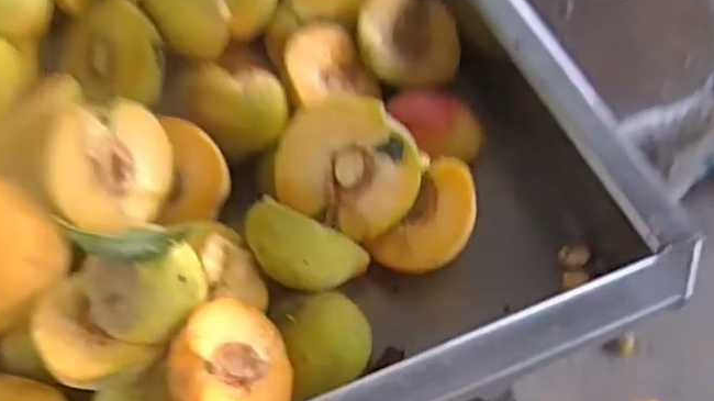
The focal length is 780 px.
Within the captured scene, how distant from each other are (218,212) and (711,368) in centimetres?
61.4

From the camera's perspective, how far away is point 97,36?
1.304 ft

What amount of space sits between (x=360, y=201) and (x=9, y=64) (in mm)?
178

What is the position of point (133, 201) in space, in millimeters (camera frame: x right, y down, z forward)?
(-108, 1, 368)

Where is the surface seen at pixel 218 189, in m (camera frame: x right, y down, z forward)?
(-0.071, -0.005, 0.392)

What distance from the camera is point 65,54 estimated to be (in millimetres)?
402

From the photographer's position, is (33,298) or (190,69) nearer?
(33,298)

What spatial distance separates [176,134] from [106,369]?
4.99 inches

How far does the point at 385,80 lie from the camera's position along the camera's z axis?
44.7 cm

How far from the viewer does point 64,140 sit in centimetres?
33.9

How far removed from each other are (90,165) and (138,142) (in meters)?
0.029

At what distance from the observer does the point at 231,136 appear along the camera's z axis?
0.411m

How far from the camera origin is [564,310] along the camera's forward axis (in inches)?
13.19

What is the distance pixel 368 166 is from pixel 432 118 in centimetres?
7.1

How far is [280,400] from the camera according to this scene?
0.340m

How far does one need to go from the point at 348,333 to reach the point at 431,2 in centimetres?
20.3

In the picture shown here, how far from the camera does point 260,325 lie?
35.6 centimetres

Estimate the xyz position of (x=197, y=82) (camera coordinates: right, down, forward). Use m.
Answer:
(-0.084, -0.061, 0.405)

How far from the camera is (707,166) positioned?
0.894 metres
